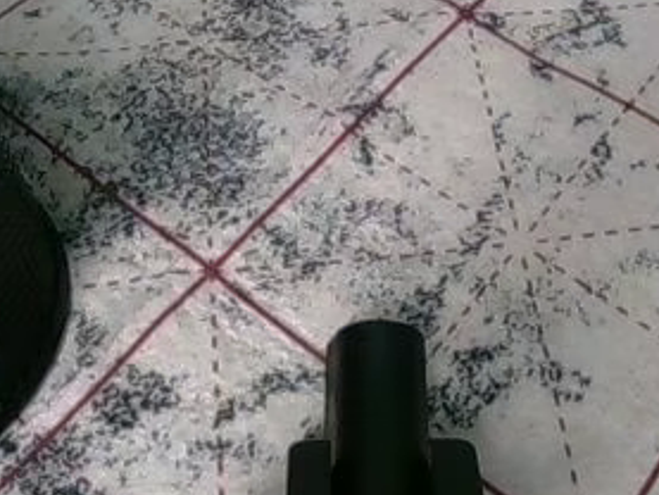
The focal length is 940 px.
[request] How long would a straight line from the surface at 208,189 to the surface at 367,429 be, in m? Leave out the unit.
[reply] 0.086
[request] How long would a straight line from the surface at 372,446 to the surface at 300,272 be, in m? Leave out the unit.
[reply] 0.063
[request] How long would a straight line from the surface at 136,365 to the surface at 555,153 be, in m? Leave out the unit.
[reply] 0.110
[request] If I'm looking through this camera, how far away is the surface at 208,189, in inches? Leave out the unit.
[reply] 8.8
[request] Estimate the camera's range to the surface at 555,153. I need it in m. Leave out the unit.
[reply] 0.227
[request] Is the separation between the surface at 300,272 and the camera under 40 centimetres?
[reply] yes
